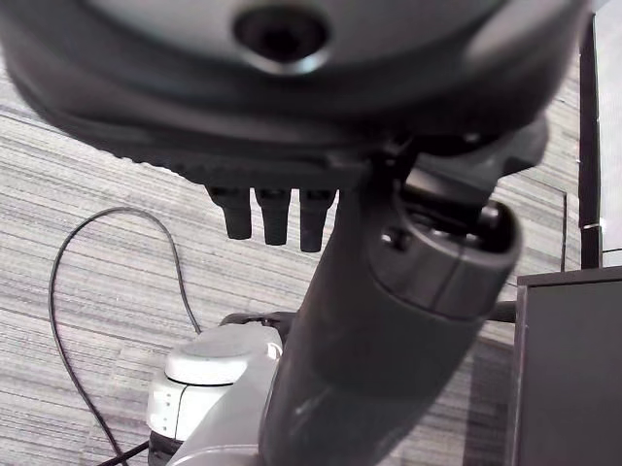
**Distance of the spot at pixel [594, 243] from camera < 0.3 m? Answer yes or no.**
No.

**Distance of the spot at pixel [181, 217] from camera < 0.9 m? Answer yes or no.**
Yes.

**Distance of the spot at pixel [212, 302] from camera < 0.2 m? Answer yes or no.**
No.

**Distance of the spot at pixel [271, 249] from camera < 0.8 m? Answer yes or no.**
Yes.

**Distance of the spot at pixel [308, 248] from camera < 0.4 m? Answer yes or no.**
Yes.

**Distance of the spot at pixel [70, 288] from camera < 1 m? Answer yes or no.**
Yes.

